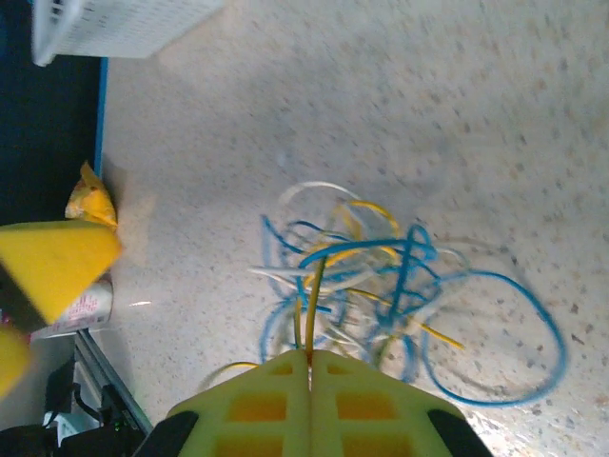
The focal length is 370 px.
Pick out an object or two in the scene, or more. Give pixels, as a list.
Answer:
- cables (371,286)

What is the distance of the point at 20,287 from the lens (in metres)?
0.19

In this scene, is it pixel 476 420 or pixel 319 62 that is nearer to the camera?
pixel 476 420

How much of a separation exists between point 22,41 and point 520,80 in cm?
69.6

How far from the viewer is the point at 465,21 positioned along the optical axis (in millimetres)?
155

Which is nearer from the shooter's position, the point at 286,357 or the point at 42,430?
the point at 286,357

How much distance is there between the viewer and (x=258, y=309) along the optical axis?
0.26m

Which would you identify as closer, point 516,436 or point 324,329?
point 516,436

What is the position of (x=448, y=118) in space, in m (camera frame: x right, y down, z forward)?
(0.061, -0.049, 0.160)

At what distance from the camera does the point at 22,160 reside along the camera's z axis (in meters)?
0.58

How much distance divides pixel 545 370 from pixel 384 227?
0.09m

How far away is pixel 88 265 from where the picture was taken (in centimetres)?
19.3

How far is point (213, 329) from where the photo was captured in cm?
30.2

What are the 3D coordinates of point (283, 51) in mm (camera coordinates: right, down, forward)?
(-15, -120, 246)

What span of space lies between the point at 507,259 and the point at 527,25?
0.09 metres

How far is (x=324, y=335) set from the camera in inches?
8.21

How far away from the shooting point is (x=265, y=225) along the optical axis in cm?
25.4

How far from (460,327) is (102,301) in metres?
0.48
